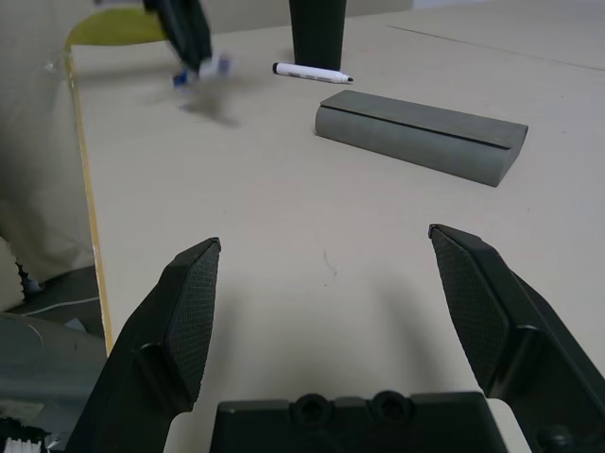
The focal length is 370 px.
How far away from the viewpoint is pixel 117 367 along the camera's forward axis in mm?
75

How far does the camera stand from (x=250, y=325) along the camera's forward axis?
176 mm

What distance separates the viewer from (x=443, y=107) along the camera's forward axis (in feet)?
1.270

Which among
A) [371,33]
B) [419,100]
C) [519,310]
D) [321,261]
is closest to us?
[519,310]

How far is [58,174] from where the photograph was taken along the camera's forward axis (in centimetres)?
108.1

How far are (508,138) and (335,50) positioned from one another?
0.268 meters

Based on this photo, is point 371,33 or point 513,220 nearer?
point 513,220

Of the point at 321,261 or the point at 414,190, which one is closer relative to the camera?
the point at 321,261

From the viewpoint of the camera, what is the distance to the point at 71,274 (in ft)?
3.895

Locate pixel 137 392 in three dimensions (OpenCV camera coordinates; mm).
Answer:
(-33, 34, 76)

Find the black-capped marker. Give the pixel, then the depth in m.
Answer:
[313, 71], 0.448 m

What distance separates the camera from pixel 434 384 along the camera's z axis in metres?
0.154

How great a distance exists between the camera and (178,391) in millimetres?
88

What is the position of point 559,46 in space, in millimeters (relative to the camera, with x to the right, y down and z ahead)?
(404, -277, 571)

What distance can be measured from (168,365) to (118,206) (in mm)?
197

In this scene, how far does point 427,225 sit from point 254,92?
27.7cm

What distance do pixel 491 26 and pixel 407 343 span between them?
76.1cm

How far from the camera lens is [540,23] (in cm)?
72.4
